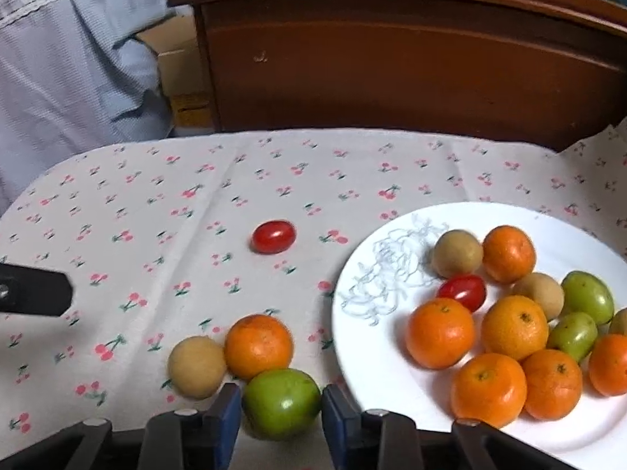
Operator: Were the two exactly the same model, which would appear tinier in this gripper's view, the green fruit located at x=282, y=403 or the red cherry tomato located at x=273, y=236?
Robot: the red cherry tomato
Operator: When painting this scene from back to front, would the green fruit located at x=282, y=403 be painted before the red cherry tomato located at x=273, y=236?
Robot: no
